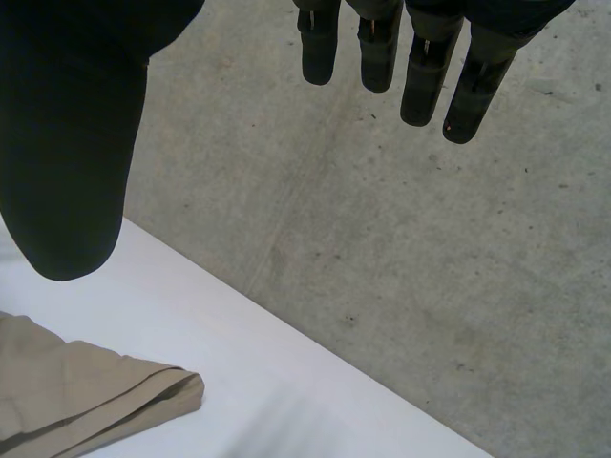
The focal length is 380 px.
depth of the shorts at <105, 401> 0.395 metres
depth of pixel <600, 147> 0.562 metres
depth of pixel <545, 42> 0.579 metres
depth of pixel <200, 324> 0.623 metres
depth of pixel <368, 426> 0.564 metres
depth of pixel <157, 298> 0.642 metres
